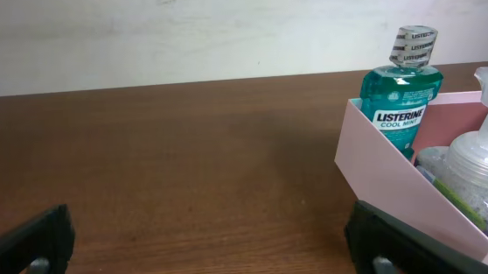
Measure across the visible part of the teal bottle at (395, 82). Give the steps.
Real span ≈ 7.0 cm
Opposite edges: (369, 72), (433, 98)
Span in the image = √((433 - 369)² + (98 - 72)²) = 69 px
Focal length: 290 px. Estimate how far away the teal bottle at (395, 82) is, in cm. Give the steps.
Distance from the camera = focal length × real span / span in the image = 290 × 7.0 / 69 = 29.4 cm
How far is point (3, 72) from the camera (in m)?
0.596
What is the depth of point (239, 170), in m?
0.371
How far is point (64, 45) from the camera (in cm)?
57.6
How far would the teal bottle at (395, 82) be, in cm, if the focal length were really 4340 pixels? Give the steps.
Distance from the camera = focal length × real span / span in the image = 4340 × 7.0 / 69 = 440.3 cm
